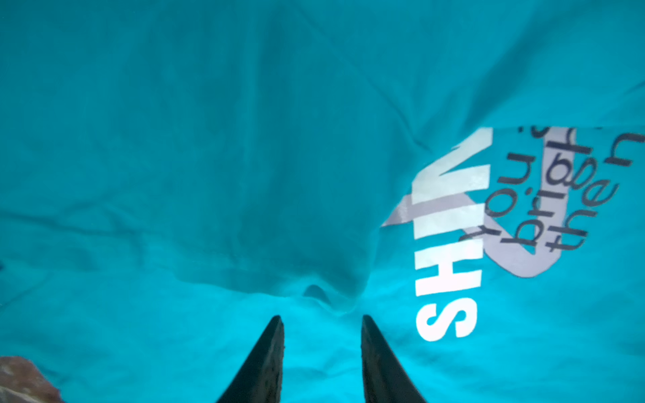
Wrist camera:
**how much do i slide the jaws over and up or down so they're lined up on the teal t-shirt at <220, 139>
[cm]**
Left 3.8 centimetres and up 6.9 centimetres

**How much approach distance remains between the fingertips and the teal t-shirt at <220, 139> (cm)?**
2.7 centimetres

